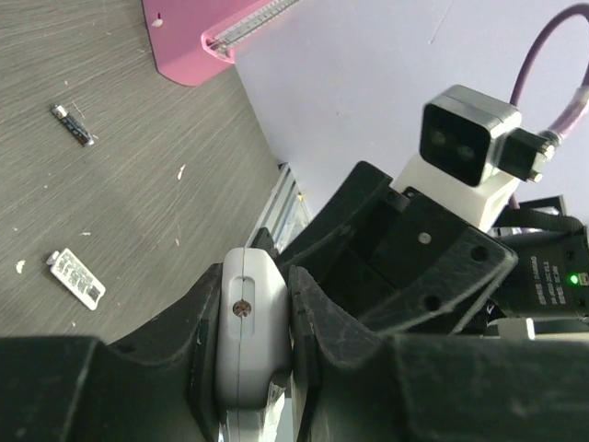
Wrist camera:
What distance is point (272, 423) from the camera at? 11 cm
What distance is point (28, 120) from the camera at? 30 cm
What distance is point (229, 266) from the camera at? 12 cm
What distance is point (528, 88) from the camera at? 66 cm
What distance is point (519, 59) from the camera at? 63 cm
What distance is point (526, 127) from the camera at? 69 cm
